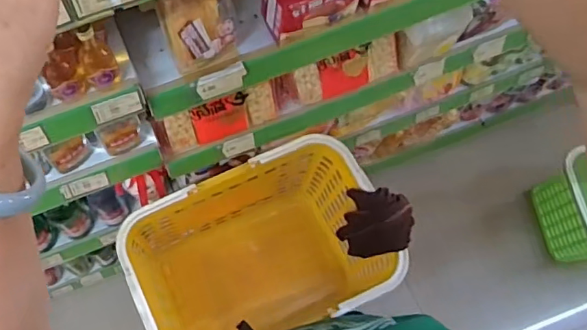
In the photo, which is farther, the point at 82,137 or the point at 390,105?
the point at 390,105

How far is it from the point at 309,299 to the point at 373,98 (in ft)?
1.440

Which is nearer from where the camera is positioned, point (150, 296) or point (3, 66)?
point (3, 66)

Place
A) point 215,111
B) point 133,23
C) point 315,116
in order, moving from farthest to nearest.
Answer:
point 315,116 → point 215,111 → point 133,23

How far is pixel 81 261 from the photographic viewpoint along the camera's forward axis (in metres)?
1.278

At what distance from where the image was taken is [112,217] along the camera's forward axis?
101.0 centimetres

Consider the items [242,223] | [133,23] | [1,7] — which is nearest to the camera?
[1,7]

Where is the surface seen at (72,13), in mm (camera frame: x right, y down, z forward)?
(-193, -133, 431)

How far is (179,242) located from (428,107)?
64.2 centimetres

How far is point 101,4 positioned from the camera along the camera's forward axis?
438mm

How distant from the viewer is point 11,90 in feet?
0.742

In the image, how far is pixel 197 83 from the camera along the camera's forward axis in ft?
2.172

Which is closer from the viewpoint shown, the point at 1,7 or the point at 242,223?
the point at 1,7

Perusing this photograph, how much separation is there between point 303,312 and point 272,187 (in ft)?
0.920

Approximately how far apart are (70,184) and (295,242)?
51.2cm

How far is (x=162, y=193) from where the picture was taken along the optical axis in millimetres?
989

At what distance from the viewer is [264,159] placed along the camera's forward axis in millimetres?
930

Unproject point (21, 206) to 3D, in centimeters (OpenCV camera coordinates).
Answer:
(-14.9, 2.3, 26.5)

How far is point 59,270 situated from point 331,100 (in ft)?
2.800

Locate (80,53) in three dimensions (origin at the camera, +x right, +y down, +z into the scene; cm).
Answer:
(-23.4, -12.3, 54.3)

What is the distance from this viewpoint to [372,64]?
3.064ft

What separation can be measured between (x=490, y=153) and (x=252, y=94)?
1.022 metres

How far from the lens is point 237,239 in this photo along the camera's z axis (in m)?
1.094
